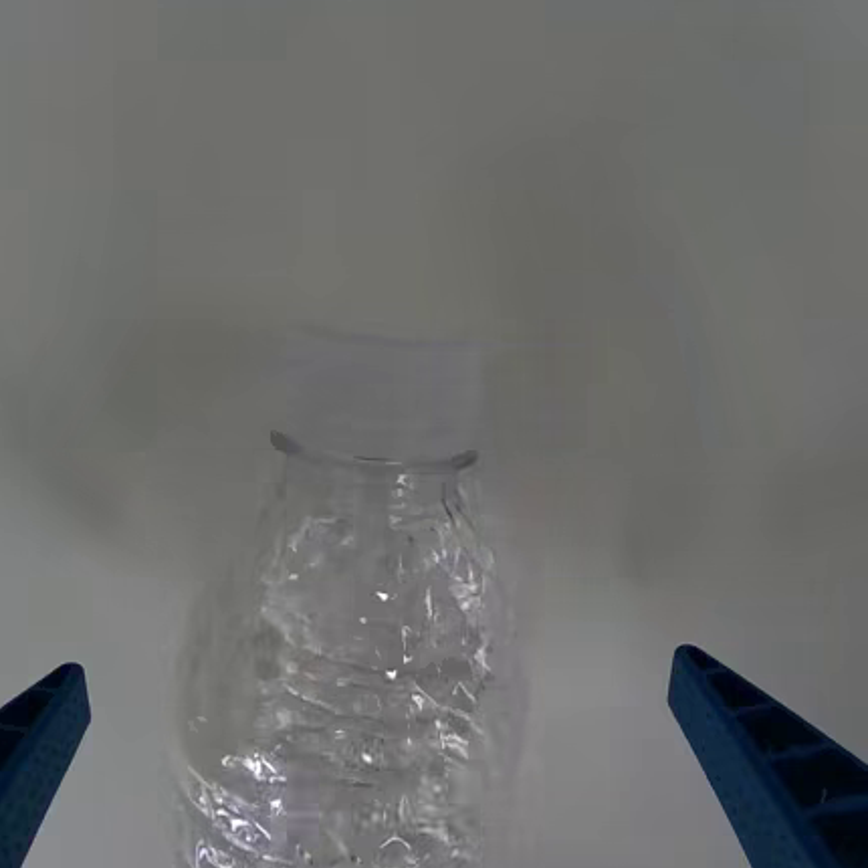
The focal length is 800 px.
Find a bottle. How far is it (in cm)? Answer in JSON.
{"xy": [342, 755], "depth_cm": 17.2}
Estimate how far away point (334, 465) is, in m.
0.159
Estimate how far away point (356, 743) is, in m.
0.171
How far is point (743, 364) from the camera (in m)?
0.144
